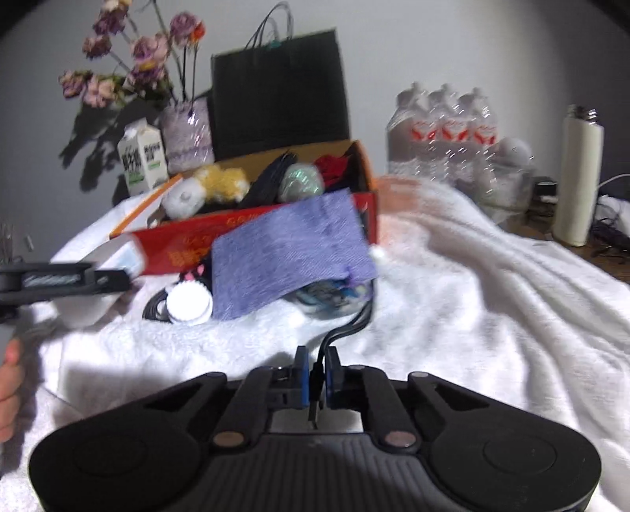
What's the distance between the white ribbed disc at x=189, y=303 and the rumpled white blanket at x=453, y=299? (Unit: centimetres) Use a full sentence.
The vector from the white ribbed disc at x=189, y=303 to the rumpled white blanket at x=453, y=299 has a length of 21.4 cm.
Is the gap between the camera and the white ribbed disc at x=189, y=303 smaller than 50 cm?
yes
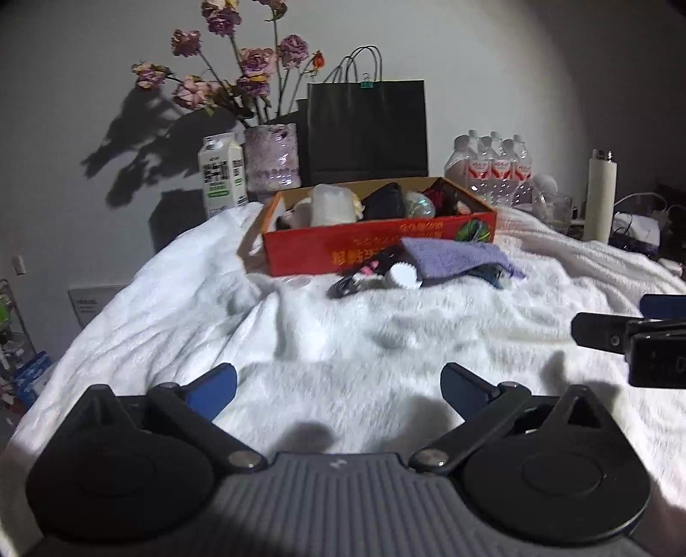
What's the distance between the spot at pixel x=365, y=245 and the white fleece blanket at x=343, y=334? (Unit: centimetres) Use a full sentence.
The vector from the spot at pixel x=365, y=245 to the white fleece blanket at x=343, y=334 has a length of 16.6 cm.
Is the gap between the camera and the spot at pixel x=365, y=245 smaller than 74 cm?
yes
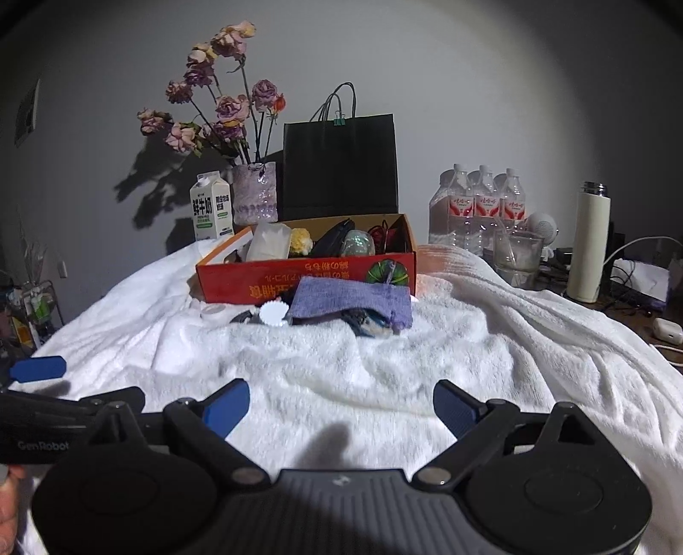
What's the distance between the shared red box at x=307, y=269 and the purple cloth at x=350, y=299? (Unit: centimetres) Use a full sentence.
The vector from the shared red box at x=307, y=269 to the purple cloth at x=350, y=299 has a length of 10.4 cm.
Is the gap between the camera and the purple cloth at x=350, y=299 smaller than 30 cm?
no
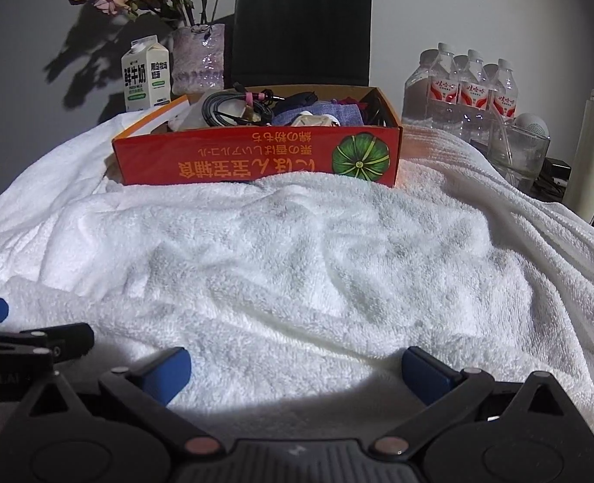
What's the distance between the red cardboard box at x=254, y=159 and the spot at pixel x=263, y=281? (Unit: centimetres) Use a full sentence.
The vector from the red cardboard box at x=254, y=159 to the spot at pixel x=263, y=281 has a length of 18.6 cm.
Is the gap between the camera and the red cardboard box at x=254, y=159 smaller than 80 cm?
yes
